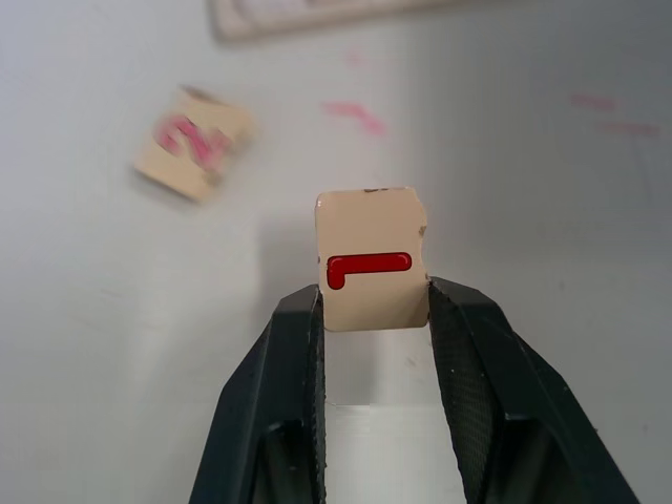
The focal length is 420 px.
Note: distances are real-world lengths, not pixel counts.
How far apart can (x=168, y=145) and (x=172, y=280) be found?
47 mm

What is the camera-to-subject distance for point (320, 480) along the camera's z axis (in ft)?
0.21

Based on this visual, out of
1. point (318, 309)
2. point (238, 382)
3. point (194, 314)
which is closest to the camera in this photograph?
point (238, 382)

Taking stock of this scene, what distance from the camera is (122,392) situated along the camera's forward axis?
0.12 metres

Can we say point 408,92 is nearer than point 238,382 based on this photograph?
No

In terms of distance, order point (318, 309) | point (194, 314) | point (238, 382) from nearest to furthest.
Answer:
point (238, 382) → point (318, 309) → point (194, 314)

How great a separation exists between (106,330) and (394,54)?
13.8 cm

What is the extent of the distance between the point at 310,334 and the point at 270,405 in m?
0.02

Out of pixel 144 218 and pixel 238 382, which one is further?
pixel 144 218

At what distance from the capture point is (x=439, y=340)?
93mm

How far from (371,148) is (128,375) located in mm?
105

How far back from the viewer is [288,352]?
0.07 m

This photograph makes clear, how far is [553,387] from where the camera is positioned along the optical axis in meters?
0.06

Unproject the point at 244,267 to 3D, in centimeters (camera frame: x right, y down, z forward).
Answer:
(-2.9, 0.5, 13.0)

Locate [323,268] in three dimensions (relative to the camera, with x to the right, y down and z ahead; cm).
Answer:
(-0.3, 0.4, 9.9)

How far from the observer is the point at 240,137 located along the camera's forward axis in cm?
14.3

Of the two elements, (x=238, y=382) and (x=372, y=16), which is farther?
(x=372, y=16)

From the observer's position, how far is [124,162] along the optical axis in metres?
0.14

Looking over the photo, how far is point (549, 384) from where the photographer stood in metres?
0.06

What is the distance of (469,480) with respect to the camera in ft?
0.23

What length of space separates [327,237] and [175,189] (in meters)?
0.06

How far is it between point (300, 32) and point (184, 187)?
0.250ft

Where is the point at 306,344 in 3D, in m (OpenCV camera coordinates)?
(-0.005, 0.016, 0.072)
